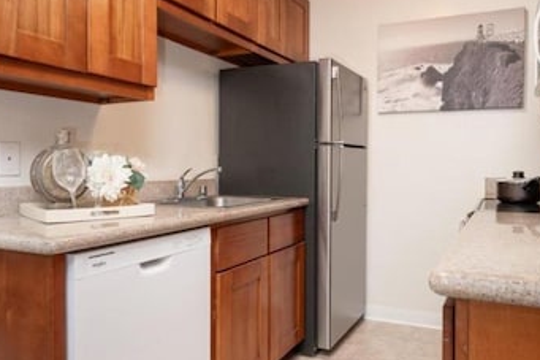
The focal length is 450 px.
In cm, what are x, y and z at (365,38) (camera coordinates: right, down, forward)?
(66, -97, 306)

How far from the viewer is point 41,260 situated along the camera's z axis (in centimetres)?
123

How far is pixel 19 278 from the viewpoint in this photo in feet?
4.17

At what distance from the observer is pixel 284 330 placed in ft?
7.79

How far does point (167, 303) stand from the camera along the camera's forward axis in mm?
1571

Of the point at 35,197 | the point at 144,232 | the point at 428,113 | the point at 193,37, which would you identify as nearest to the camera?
the point at 144,232

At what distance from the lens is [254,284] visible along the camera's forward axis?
211 cm

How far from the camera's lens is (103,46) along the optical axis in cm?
167

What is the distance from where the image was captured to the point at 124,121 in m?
2.22

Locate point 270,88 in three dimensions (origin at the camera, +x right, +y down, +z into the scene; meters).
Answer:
(0.01, -0.54, 2.64)

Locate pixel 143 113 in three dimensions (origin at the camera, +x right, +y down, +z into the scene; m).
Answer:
(-0.63, -0.34, 2.34)

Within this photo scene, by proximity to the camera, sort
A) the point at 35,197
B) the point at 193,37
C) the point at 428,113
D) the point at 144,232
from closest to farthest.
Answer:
the point at 144,232 < the point at 35,197 < the point at 193,37 < the point at 428,113

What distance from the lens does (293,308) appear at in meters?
2.49

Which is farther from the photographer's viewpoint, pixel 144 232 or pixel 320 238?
pixel 320 238

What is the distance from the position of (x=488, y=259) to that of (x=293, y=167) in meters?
1.77

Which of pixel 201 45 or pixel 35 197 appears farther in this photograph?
pixel 201 45

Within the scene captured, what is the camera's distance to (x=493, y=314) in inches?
28.6

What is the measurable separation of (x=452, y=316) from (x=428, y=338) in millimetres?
2190

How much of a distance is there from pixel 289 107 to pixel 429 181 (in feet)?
3.55

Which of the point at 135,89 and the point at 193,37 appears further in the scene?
the point at 193,37

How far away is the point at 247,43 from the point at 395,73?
3.48 ft

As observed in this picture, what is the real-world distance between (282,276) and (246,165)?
2.38 feet

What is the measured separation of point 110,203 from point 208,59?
1393mm
